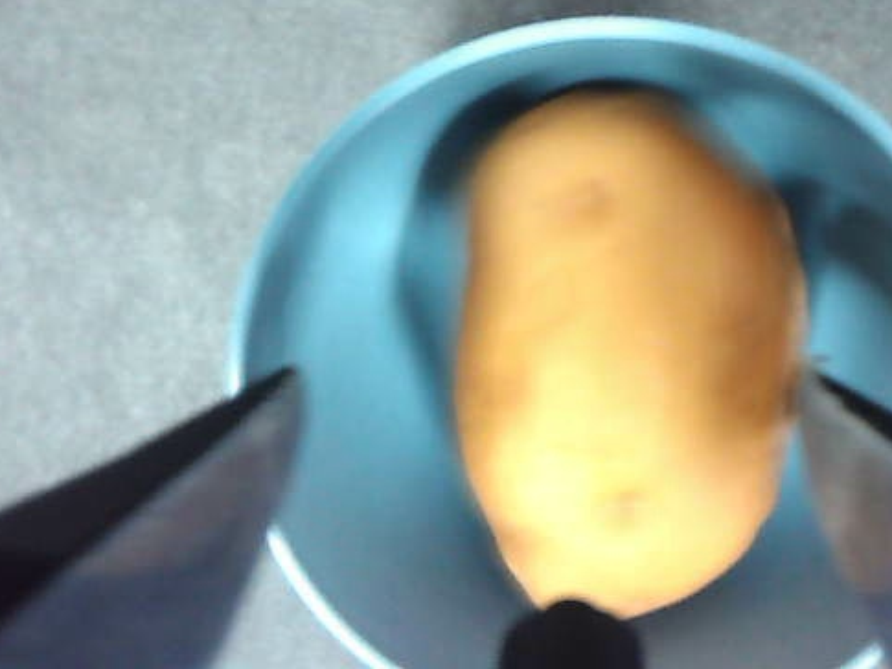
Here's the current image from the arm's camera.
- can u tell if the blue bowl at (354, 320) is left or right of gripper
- Left.
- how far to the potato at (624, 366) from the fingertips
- 1.6 centimetres.
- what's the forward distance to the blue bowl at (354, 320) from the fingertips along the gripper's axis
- 2.6 centimetres.
